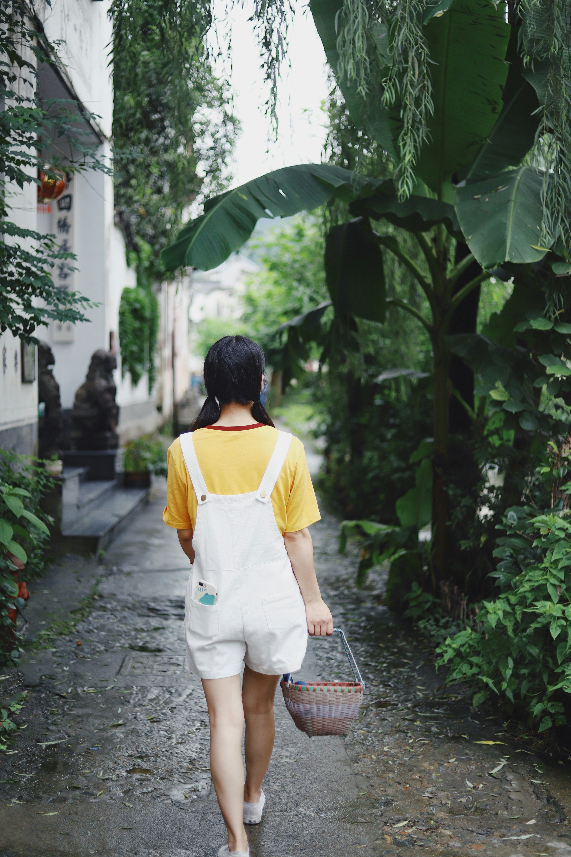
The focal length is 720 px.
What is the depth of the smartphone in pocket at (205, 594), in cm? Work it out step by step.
Edge pixels: (205, 580), (205, 605)
Actual size ≈ 8.4 cm
Size in the image = 605 - 580 = 25 px
Depth = focal length * actual size / size in the image = 720 * 8.4 / 25 = 241.9 cm
